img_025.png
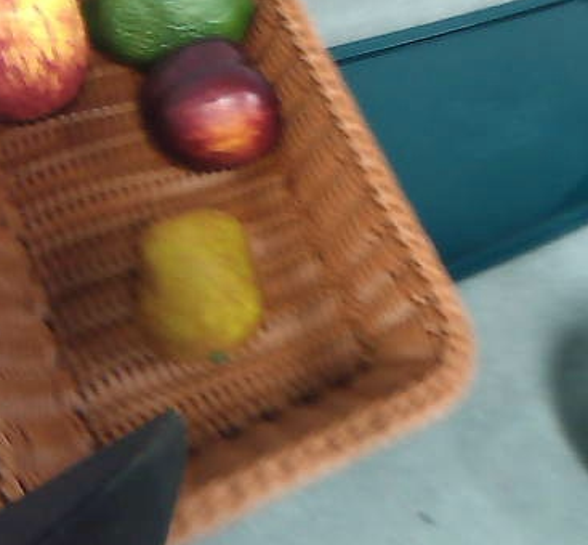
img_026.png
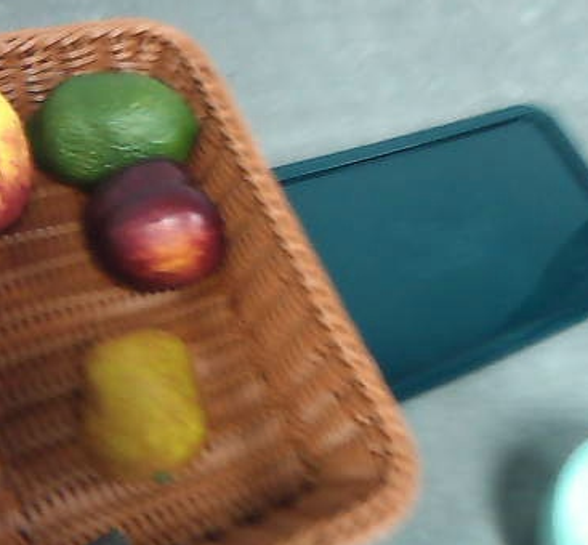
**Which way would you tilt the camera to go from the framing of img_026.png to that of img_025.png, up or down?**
down

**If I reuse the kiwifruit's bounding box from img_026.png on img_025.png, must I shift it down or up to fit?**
up

